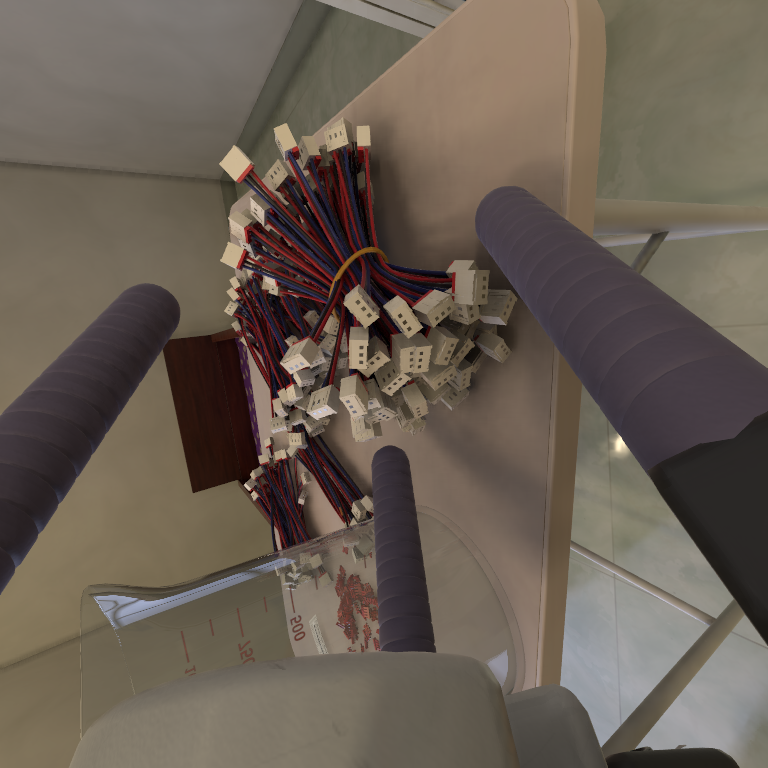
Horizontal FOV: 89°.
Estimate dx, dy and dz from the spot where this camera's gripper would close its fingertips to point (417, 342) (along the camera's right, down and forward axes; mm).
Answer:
(23, 3, -16)

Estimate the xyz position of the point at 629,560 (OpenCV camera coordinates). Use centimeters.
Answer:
(48.2, 34.6, 76.5)

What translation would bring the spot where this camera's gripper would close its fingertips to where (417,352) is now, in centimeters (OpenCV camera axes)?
(2.3, 0.6, -1.7)

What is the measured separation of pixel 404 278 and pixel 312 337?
0.042m

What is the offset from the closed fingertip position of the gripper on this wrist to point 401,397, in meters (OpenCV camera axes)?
(0.019, 0.021, 0.011)

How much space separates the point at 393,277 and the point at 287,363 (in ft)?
0.179

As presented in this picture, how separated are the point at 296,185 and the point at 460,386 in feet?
0.424

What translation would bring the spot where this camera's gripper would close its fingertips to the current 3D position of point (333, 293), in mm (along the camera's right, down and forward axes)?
(-8, -20, 17)

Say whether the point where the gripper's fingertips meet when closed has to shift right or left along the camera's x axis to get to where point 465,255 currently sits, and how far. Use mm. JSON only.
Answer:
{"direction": "right", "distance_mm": 44}

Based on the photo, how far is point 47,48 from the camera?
1.290 m

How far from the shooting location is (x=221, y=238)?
8.175 feet

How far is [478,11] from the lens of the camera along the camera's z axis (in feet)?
0.423

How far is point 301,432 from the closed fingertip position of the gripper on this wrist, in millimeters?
156

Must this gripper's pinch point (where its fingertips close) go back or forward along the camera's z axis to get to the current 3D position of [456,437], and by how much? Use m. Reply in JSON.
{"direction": "forward", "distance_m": 0.039}

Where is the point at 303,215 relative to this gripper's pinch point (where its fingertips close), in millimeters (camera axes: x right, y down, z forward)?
(-24, -60, 36)

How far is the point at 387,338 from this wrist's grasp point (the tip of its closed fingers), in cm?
2.2

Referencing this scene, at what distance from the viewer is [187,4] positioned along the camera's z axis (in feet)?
3.914

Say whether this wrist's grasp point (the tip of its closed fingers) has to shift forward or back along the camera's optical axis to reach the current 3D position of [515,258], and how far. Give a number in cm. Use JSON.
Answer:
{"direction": "back", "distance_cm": 5.8}

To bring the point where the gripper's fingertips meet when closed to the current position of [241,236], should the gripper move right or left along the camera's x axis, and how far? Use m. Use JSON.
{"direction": "left", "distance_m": 0.054}

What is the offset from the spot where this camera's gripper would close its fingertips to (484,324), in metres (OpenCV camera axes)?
(0.049, -0.006, 0.002)
